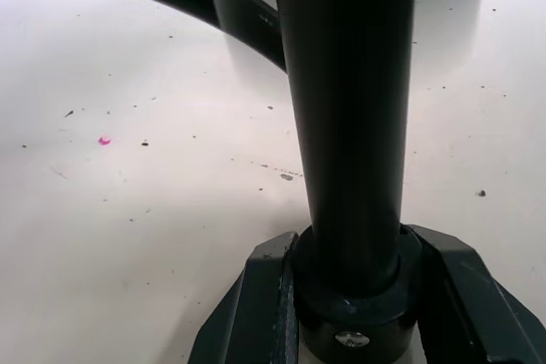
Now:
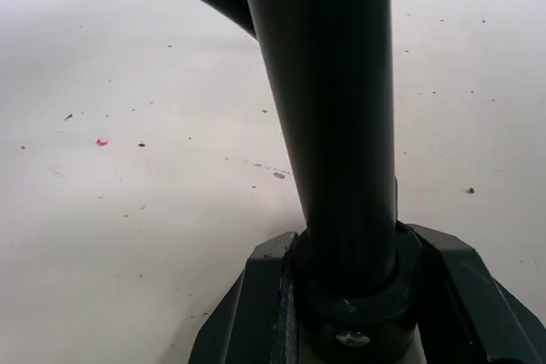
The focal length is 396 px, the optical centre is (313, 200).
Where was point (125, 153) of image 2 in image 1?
[129, 153]
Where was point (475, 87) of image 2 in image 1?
[486, 82]
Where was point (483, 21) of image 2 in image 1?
[494, 10]
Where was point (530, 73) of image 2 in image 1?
[543, 67]
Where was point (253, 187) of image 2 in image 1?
[259, 188]
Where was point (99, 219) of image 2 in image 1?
[104, 221]
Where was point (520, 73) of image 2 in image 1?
[533, 67]
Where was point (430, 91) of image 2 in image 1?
[440, 86]
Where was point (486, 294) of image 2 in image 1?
on the gripper
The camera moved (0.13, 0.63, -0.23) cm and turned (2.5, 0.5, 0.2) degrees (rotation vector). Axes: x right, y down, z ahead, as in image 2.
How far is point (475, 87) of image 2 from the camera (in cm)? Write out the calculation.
Same point in image 1: (486, 82)
Lens distortion: small
With the camera's turn undone = (486, 82) rotated by (-2.5, -0.5, -0.2) degrees = (479, 100)
Disparity in y = 100 - 87 = 13 px
Pixels from centre = 100 - 200 = -100 px
Depth = (focal length × move down - pixels from centre × move ahead) / disparity = (396 × 0.63 - (-100) × (-0.23)) / 13 = (249.48 - 23) / 13 = 226.48 / 13 = 17.4 cm
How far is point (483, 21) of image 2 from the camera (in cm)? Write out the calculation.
Same point in image 1: (494, 10)
Lens distortion: small
With the camera's turn undone = (494, 10) rotated by (-2.5, -0.5, -0.2) degrees = (486, 31)
Disparity in y = 31 - 21 = 10 px
Pixels from centre = 31 - 200 = -169 px
Depth = (focal length × move down - pixels from centre × move ahead) / disparity = (396 × 0.63 - (-169) × (-0.23)) / 10 = (249.48 - 38.87) / 10 = 210.61 / 10 = 21.1 cm
